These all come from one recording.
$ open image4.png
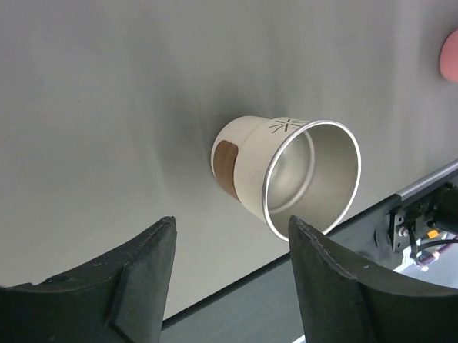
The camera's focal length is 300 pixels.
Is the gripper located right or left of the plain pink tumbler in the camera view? Left.
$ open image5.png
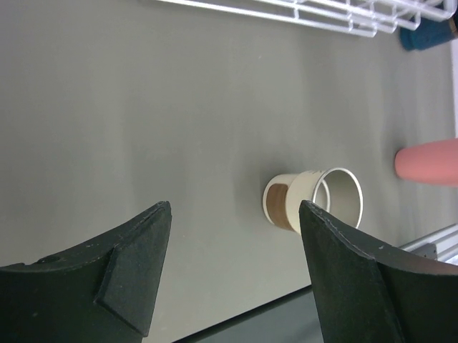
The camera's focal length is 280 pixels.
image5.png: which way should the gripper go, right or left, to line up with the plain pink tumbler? Right.
